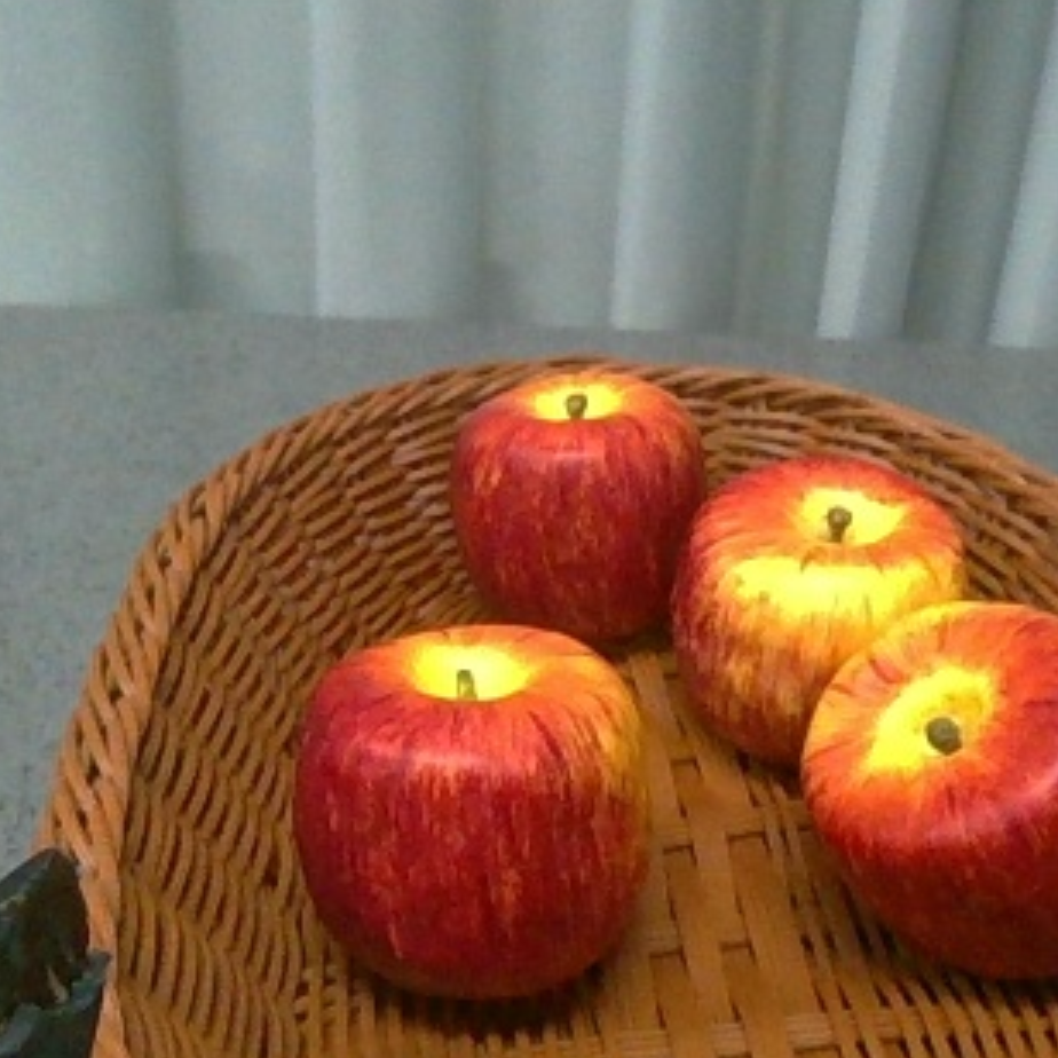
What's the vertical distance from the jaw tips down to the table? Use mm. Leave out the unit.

152

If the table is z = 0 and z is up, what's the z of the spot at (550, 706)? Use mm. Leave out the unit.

79

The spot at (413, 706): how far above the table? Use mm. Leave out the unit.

78

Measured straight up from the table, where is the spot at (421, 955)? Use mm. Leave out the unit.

40

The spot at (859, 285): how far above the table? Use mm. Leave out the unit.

24

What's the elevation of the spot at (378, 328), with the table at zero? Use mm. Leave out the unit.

0

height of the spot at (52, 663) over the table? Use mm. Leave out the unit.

0

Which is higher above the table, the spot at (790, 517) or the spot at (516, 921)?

spot at (790, 517)

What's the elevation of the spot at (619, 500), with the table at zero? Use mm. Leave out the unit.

68

